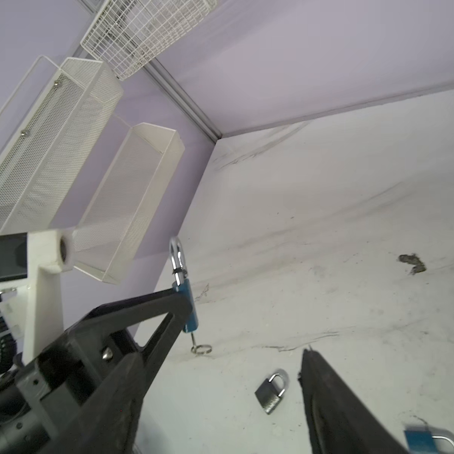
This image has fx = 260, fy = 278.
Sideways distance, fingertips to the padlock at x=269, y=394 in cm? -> 7.6 cm right
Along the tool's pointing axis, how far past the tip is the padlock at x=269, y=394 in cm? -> about 15.8 cm
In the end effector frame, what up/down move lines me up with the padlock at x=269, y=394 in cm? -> 28.7 cm down
